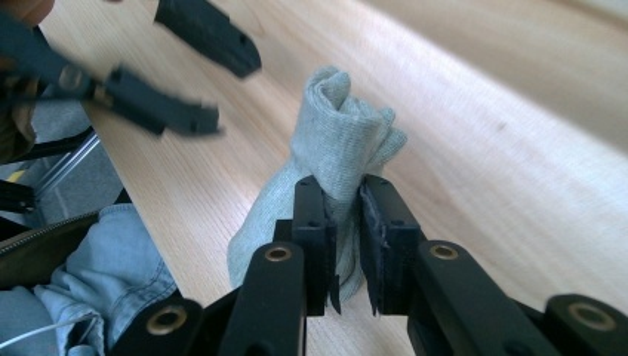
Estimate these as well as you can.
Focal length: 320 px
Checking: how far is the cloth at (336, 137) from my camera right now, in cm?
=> Approx. 7.9 cm.
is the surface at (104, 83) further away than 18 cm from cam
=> No.
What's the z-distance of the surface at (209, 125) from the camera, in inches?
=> Approx. 4.5 in.
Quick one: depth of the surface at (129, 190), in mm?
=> Approx. 194 mm.
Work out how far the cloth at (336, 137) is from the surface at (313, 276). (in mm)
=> Approx. 33 mm.
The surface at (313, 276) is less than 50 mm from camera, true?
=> No.
